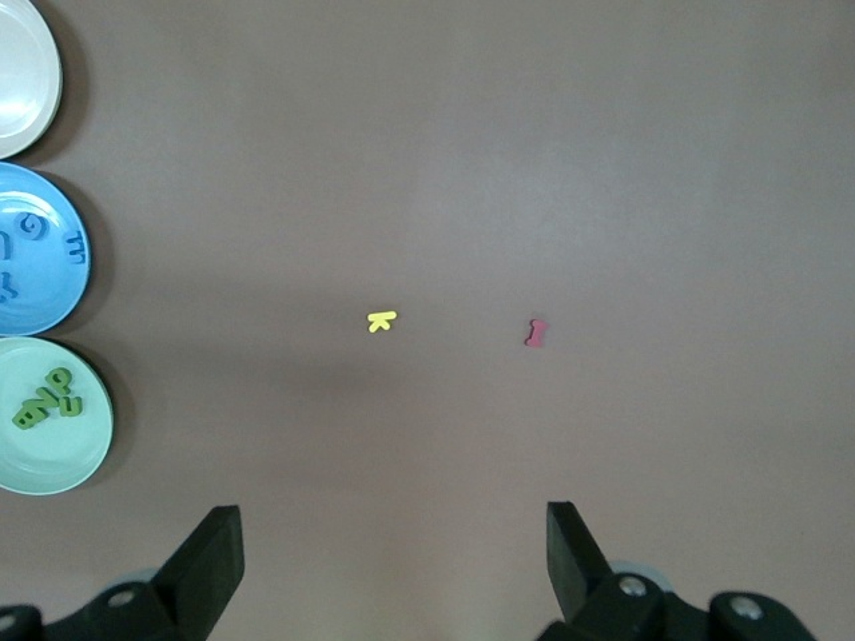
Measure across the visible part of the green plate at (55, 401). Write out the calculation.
Actual size: about 18.2 cm
Opposite edges: (56, 345), (56, 492)
Size in the image = 492 - 345 = 147 px
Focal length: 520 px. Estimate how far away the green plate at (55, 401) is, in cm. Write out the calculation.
Distance from the camera = focal length * actual size / size in the image = 520 * 18.2 / 147 = 64.4 cm
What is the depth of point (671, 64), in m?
0.564
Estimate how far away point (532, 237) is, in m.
0.597
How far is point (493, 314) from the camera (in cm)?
61.2
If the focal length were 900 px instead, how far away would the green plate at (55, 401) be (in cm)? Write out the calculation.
Distance from the camera = focal length * actual size / size in the image = 900 * 18.2 / 147 = 111.4 cm
